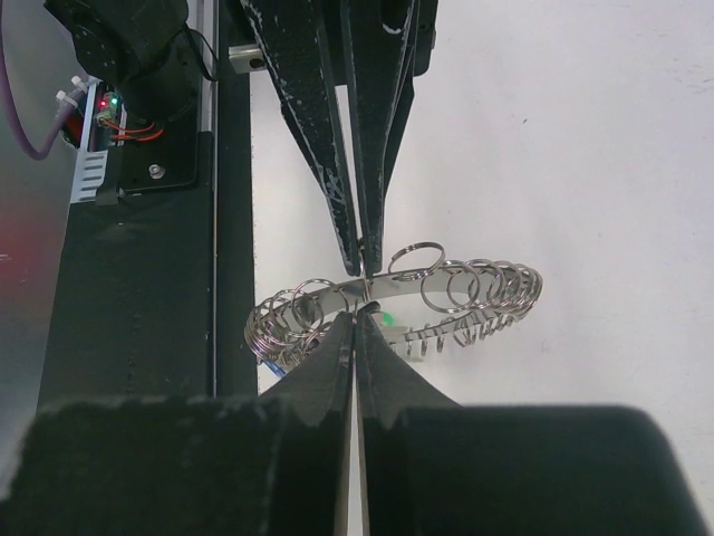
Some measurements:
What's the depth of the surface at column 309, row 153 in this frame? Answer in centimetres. 13.6 cm
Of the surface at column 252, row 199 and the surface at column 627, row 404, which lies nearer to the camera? the surface at column 627, row 404
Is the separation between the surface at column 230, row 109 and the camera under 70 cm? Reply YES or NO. YES
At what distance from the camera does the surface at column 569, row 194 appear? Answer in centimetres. 39.6 cm
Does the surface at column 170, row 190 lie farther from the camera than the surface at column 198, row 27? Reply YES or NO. NO
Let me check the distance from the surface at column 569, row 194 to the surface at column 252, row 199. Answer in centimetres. 29.0 cm
